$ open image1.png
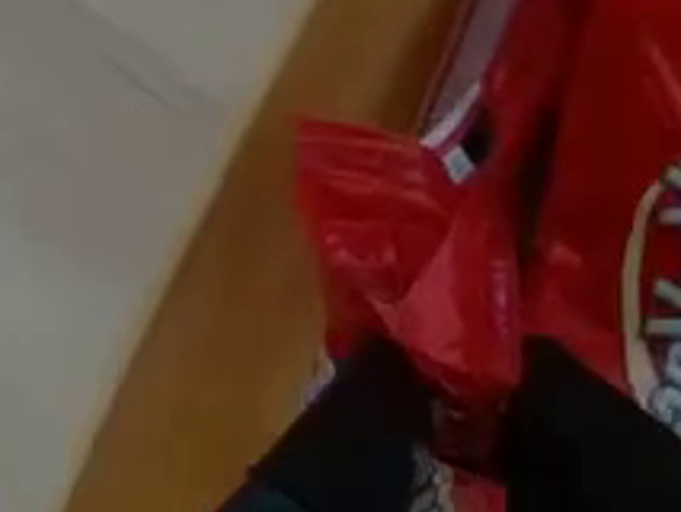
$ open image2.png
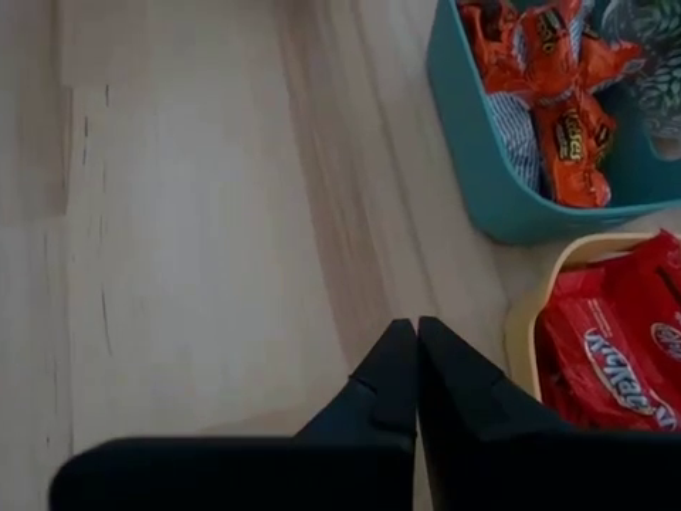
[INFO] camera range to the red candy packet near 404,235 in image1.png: 0.107 m
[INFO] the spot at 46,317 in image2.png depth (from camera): 0.197 m
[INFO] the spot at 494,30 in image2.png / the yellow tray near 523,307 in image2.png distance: 0.147 m
